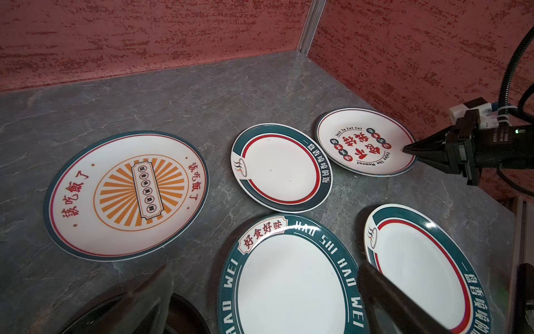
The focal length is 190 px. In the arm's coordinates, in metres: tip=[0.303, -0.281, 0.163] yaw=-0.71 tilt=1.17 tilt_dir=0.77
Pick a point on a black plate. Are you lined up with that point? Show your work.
Black plate: pixel (185, 309)
Spot straight below the gripper: (236, 306)
Gap right in the image ≈ -0.051 m
Gap up in the image ≈ -0.003 m
Image right, in the arm's axes = (cos(yaw), sin(yaw)) = (cos(-0.71), sin(-0.71)) = (0.758, -0.652)
Image up, in the arm's axes = (-sin(yaw), cos(yaw)) = (0.652, 0.758)
Move = gap right × image right + gap up × image up = -0.051 × (0.758, -0.652) + (-0.003) × (0.652, 0.758) = (-0.041, 0.031) m
New position = tip + move = (0.303, -0.281) + (-0.041, 0.031) = (0.262, -0.250) m
Distance to move = √((-0.041)² + 0.031²) = 0.051 m
Lined up (within 0.02 m)? 0.051 ≥ 0.02, so no
